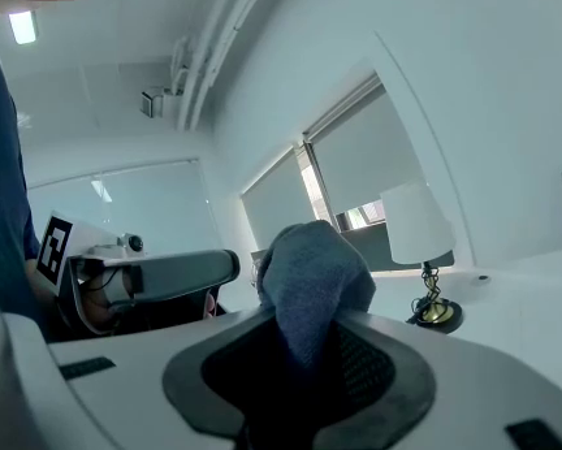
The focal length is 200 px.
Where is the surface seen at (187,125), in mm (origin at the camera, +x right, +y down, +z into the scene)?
(-1289, -1317, 2402)

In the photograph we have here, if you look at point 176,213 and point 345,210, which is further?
point 176,213

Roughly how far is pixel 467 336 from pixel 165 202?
267.1 centimetres

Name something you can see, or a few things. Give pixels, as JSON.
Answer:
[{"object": "cloth", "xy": [314, 273]}]

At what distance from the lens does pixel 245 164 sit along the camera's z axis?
193.1cm

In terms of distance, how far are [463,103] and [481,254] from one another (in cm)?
58.7

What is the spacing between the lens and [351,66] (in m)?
0.76

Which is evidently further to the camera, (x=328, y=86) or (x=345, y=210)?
(x=345, y=210)

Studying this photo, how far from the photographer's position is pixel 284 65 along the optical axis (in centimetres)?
114.1

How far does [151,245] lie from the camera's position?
2.10 metres

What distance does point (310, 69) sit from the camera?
3.183ft

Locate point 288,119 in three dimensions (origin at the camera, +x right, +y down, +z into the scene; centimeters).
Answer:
(3.5, -73.0, 124.9)

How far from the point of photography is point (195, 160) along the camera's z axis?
7.939ft

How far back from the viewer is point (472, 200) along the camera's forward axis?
52.4 cm

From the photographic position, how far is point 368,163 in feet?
3.41

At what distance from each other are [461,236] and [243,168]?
73.57 inches

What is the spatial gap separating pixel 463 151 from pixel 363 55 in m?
0.64

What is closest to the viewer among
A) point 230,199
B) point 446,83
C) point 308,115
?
point 446,83
